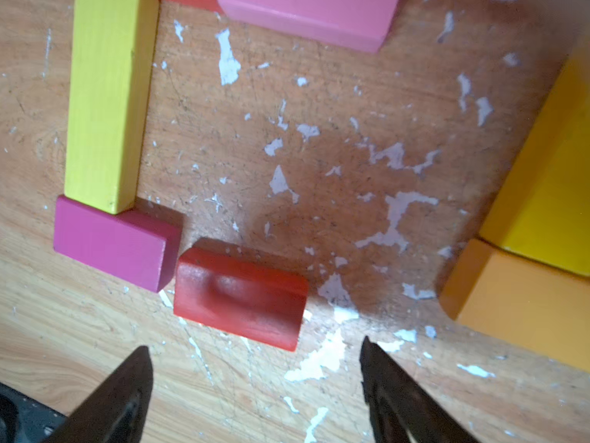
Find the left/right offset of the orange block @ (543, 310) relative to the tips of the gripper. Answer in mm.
Approximately 100 mm to the right.

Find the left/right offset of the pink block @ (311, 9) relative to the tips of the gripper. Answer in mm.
Approximately 18 mm to the right.

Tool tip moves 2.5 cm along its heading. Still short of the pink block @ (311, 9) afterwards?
yes

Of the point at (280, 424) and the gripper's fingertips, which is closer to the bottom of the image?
The point at (280, 424) is closer to the bottom edge than the gripper's fingertips.

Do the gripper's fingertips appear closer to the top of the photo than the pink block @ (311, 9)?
No.

